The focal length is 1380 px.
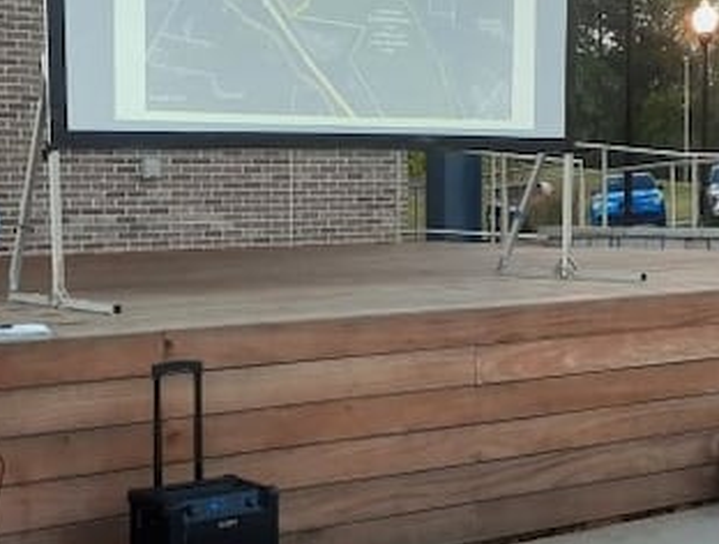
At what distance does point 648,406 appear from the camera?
5001 mm

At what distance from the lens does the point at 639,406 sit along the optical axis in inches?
196

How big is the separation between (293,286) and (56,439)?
200 cm

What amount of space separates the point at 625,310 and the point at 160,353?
1843 mm

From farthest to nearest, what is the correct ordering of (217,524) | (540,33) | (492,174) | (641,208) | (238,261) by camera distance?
(641,208)
(492,174)
(238,261)
(540,33)
(217,524)

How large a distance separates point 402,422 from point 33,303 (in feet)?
4.31

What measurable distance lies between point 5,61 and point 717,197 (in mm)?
13591

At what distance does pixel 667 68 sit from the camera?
1355 inches

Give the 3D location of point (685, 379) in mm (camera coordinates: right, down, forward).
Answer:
(1188, 390, 5117)

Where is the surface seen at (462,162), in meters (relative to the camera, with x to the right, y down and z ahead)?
(0.83, -0.89, 11.27)

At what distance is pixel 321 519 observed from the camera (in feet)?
13.7

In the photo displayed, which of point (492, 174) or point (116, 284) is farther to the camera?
point (492, 174)

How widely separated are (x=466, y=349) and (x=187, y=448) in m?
1.07

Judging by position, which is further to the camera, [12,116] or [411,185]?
[411,185]

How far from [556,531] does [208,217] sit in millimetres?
5598

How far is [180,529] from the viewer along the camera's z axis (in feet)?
11.2

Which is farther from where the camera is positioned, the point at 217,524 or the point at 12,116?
the point at 12,116

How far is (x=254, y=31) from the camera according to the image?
493 cm

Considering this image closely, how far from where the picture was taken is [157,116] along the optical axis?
15.3ft

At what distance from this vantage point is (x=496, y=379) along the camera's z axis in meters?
4.56

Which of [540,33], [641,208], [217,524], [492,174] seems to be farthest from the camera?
[641,208]

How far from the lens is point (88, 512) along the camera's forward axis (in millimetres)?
3707

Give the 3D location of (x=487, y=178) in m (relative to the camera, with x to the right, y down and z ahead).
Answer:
(1.30, -0.95, 14.14)
